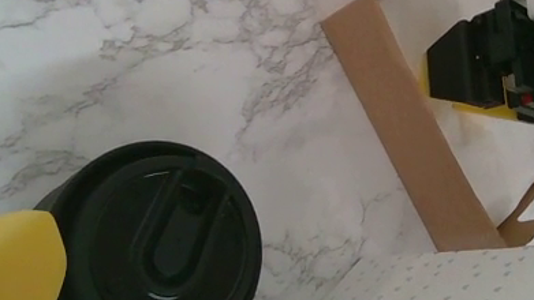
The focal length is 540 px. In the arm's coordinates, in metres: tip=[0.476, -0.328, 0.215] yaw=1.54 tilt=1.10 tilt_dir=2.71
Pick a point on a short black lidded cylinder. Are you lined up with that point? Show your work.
Short black lidded cylinder: at (152, 251)
Going straight down, the gripper lands at: (110, 281)
Gap right in the image ≈ 0.013 m
Gap up in the image ≈ 0.011 m
Image right, in the arm's axes = (cos(yaw), sin(yaw)) = (cos(1.54), sin(1.54)) = (0.031, 1.000)
Image up, in the arm's axes = (-sin(yaw), cos(yaw)) = (-1.000, 0.031)
Move = gap right · image right + gap up · image up = 0.013 · (0.031, 1.000) + 0.011 · (-1.000, 0.031) = (-0.011, 0.013) m
Goal = tip + move = (0.476, -0.328) + (-0.011, 0.013) = (0.465, -0.315) m
Distance to move = √((-0.011)² + 0.013²) = 0.017 m
Lined up (within 0.02 m)? 0.017 < 0.02, so yes
